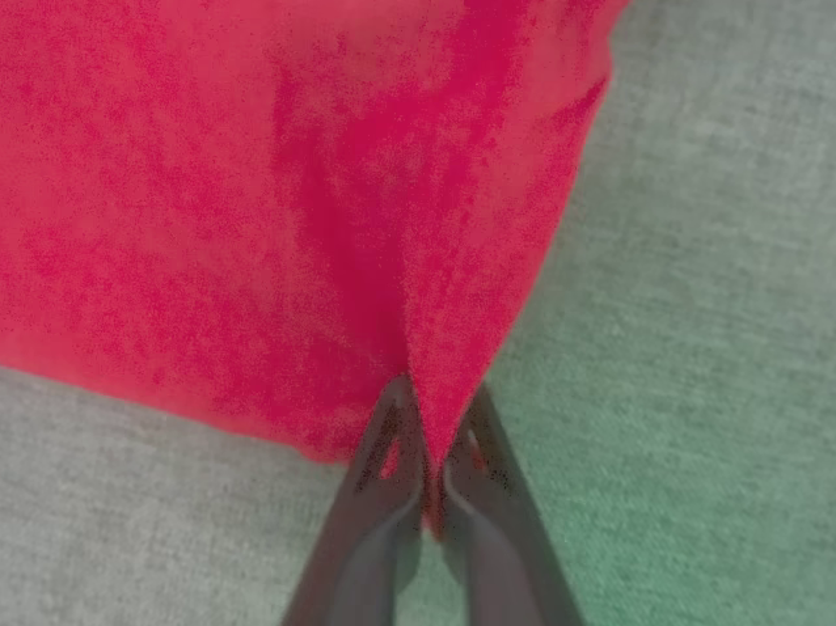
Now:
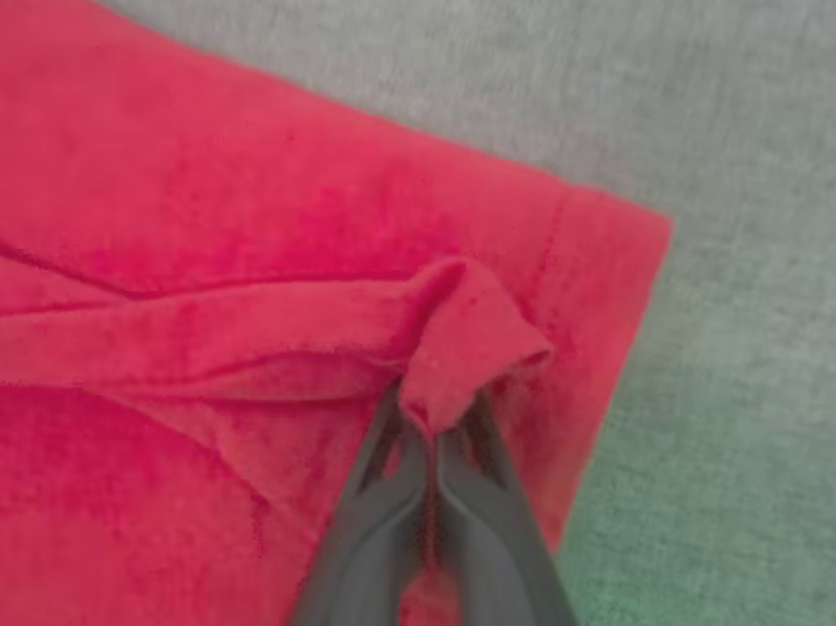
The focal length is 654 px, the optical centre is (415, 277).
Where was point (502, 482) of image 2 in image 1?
on the gripper
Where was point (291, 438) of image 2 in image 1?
hidden
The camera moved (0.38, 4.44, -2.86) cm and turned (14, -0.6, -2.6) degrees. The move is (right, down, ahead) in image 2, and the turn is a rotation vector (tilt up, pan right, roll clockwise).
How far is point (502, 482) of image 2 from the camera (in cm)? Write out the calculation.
Same point in image 1: it moves with the camera, so can't triangulate
Estimated depth ≈ 7.7 cm
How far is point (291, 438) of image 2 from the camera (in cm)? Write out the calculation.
Same point in image 1: hidden, so can't triangulate
Estimated depth ≈ 11.4 cm
